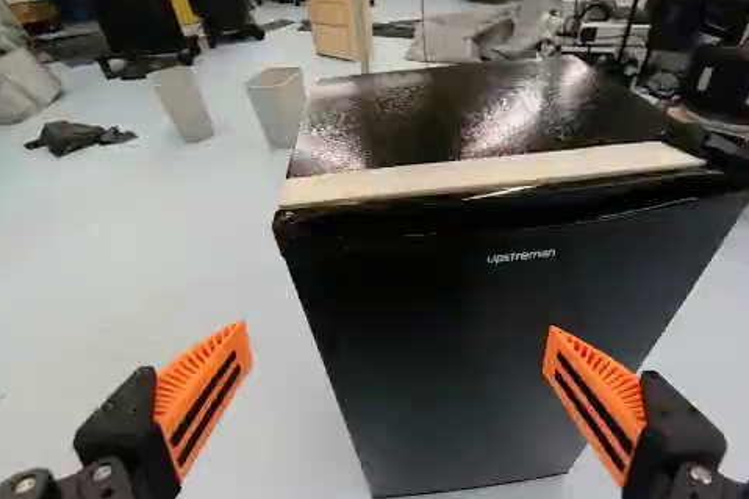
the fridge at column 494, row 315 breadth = 45.4 cm
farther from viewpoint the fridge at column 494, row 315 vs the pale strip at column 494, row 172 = the fridge
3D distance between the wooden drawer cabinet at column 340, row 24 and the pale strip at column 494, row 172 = 334.4 cm
